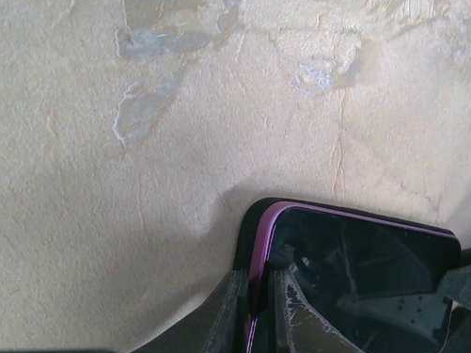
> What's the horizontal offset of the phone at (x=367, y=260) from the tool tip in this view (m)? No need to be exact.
0.05 meters right.
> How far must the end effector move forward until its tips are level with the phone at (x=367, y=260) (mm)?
Approx. 28 millimeters.
